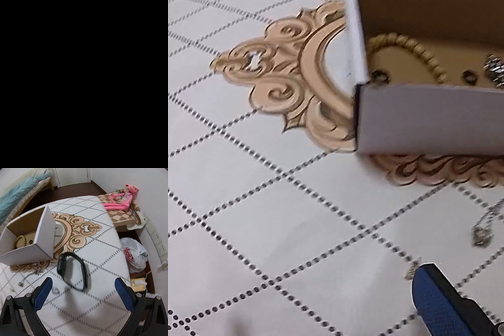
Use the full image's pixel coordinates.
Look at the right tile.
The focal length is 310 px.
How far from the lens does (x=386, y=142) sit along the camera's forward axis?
0.589 feet

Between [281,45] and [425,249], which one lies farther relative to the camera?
[281,45]

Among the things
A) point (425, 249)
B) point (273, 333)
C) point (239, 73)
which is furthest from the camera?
point (239, 73)

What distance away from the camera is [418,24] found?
0.749 ft

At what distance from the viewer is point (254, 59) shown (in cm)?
23.6

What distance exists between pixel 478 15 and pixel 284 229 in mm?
227

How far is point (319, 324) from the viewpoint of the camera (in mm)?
152

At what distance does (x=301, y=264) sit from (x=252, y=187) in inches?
2.28

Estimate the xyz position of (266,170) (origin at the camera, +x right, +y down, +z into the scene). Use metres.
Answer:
(-0.045, 0.002, 0.192)

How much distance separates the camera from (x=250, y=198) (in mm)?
184

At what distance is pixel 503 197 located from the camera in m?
0.182

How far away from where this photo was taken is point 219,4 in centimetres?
27.7

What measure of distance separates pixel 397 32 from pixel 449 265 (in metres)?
0.184

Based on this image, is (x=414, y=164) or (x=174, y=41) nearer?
(x=414, y=164)

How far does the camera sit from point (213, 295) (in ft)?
0.517

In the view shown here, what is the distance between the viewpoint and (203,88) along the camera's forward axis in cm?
22.4

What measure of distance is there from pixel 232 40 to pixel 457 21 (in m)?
0.198

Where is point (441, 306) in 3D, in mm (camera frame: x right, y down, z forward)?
(36, 45, 89)

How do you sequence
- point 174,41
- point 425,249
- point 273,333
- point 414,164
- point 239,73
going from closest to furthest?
point 273,333 < point 425,249 < point 414,164 < point 239,73 < point 174,41

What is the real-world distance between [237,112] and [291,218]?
91mm

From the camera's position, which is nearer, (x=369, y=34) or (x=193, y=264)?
(x=193, y=264)

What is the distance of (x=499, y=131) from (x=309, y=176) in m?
0.122

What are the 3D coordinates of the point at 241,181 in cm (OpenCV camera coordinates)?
(-6.1, 0.9, 18.9)
